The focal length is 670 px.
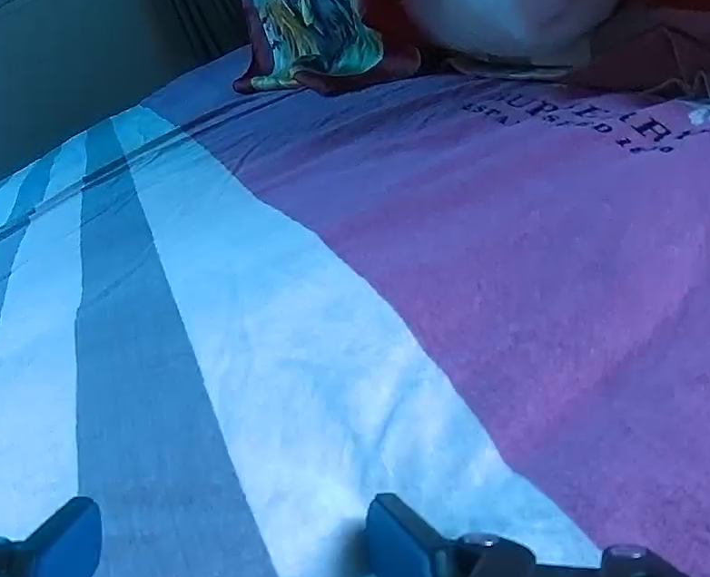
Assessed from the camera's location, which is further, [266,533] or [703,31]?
[703,31]

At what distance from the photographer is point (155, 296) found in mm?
322

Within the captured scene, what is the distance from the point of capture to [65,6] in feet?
5.726

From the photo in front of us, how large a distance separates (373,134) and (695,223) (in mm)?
256

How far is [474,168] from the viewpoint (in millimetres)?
325

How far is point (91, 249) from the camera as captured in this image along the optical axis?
44.1 cm

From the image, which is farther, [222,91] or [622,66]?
[222,91]

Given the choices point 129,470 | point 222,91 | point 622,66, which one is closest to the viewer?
point 129,470

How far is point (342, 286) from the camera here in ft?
0.859

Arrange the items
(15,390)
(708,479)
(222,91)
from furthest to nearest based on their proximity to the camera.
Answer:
(222,91), (15,390), (708,479)

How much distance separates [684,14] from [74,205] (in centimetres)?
51.5

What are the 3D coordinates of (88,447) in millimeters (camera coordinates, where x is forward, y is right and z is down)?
(222, -94, 56)

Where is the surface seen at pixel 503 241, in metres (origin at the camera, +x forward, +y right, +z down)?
(0.252, 0.057, -0.018)

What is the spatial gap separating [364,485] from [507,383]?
0.049 m

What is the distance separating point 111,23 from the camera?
5.916 ft

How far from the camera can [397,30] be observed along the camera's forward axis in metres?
0.492

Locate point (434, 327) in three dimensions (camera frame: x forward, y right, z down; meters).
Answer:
(0.218, 0.026, 0.012)

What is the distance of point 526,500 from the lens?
0.473ft

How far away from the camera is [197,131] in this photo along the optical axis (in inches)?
26.40

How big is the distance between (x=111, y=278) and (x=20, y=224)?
31.6cm

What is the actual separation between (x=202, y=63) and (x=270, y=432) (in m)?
1.864

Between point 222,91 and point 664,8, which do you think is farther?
point 222,91

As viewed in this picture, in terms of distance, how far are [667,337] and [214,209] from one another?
0.303 m
